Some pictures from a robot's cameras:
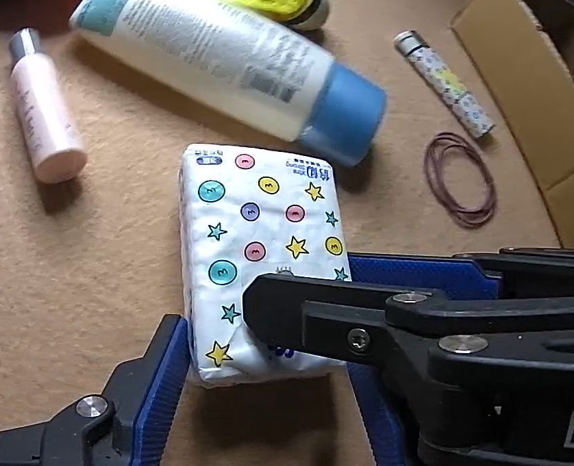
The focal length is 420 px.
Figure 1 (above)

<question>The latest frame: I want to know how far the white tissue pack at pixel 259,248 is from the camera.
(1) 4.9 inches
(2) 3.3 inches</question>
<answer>(1) 4.9 inches</answer>
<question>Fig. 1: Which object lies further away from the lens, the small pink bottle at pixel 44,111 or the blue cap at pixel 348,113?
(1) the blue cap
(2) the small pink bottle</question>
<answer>(1) the blue cap</answer>
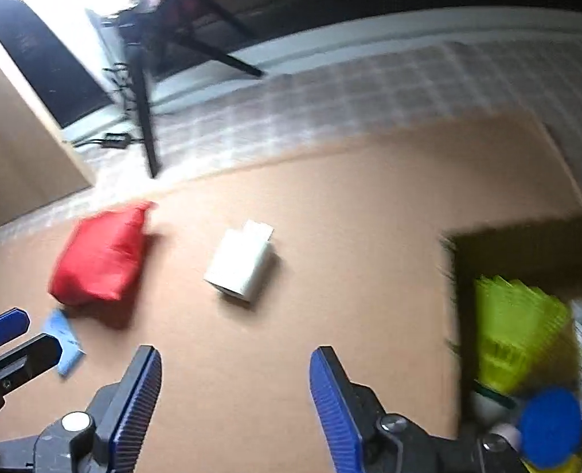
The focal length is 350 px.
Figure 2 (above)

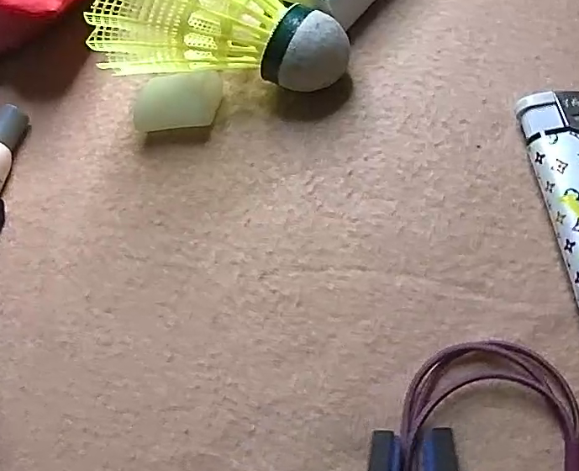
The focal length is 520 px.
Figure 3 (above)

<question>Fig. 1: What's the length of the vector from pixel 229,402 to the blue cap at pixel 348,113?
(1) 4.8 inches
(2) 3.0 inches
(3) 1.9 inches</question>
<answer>(1) 4.8 inches</answer>
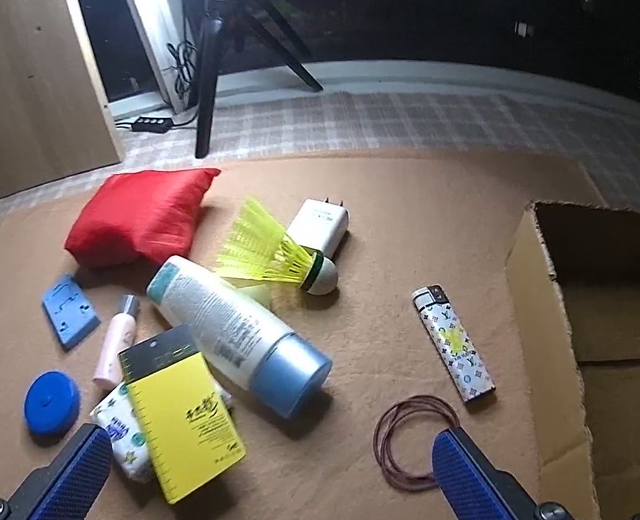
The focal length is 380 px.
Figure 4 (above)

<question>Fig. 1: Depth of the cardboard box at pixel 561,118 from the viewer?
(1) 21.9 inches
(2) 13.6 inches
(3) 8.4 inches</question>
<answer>(3) 8.4 inches</answer>
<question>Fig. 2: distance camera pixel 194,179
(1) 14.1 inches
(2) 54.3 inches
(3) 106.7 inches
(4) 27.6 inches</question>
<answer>(1) 14.1 inches</answer>
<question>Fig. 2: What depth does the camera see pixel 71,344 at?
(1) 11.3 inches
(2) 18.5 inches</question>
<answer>(1) 11.3 inches</answer>
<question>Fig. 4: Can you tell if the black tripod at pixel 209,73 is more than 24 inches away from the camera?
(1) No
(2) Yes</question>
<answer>(1) No</answer>
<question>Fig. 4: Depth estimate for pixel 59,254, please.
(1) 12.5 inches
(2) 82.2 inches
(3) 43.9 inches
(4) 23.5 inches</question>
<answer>(1) 12.5 inches</answer>
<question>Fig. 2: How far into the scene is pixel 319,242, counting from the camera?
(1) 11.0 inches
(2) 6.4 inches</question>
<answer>(1) 11.0 inches</answer>
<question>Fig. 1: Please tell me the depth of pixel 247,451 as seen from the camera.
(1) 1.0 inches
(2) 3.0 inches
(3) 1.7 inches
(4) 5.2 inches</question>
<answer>(4) 5.2 inches</answer>
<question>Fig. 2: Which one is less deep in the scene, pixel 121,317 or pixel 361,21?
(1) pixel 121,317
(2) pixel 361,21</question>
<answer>(1) pixel 121,317</answer>
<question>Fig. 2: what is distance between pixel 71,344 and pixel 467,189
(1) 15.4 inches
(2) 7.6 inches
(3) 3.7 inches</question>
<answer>(1) 15.4 inches</answer>
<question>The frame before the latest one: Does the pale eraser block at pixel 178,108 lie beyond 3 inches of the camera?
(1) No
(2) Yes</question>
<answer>(2) Yes</answer>
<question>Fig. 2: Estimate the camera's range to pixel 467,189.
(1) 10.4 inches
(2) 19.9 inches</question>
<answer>(1) 10.4 inches</answer>
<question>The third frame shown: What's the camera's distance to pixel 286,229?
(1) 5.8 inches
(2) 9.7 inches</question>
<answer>(1) 5.8 inches</answer>
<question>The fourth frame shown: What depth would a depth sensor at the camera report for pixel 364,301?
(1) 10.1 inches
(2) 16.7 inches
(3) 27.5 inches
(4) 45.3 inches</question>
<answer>(1) 10.1 inches</answer>
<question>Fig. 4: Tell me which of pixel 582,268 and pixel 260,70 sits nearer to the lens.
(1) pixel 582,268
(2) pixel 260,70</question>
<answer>(1) pixel 582,268</answer>
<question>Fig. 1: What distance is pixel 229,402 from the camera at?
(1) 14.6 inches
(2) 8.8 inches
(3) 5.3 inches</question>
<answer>(3) 5.3 inches</answer>
